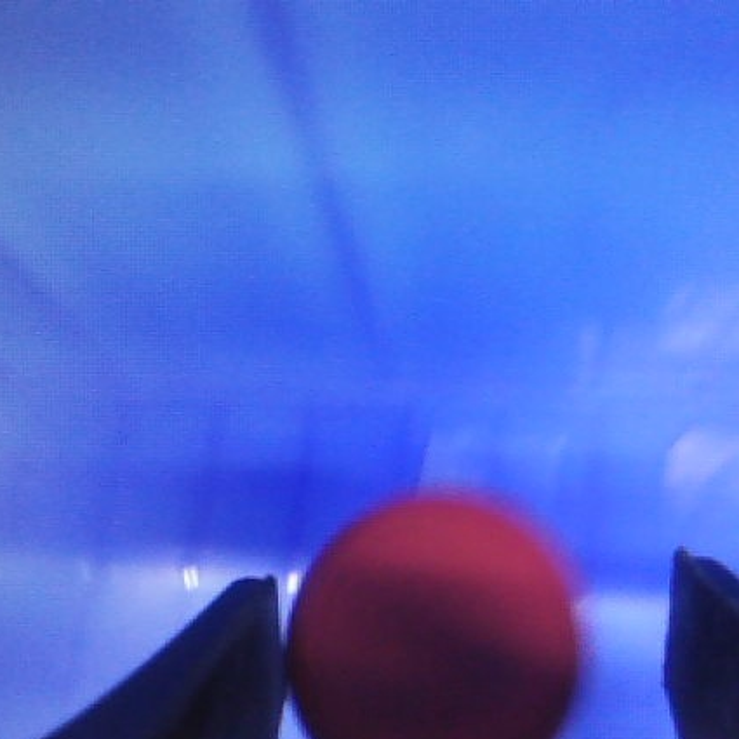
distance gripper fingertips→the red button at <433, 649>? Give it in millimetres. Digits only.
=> 10
